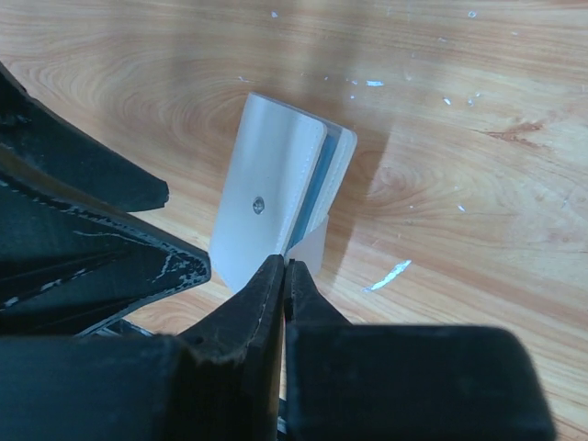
Is the spot at (10, 211) out past 6 centimeters from the camera? Answer: yes
Estimate the camera's range to the spot at (297, 121). Answer: Roughly 18.8 centimeters from the viewpoint.
How distant is the spot at (571, 169) from the spot at (85, 274)? Answer: My estimate is 20.7 centimeters.
At what distance from the camera does the spot at (24, 225) appear? Answer: The spot at (24, 225) sits about 11.5 centimeters away.
Quick check: how far is the spot at (297, 121) from the spot at (157, 197)? Answer: I'd say 9.2 centimeters.
Can you see whether the spot at (157, 197) or the spot at (85, 274) is farther from the camera? Answer: The spot at (157, 197) is deeper.
Estimate depth: the spot at (571, 169). Answer: Maybe 17.9 centimeters.
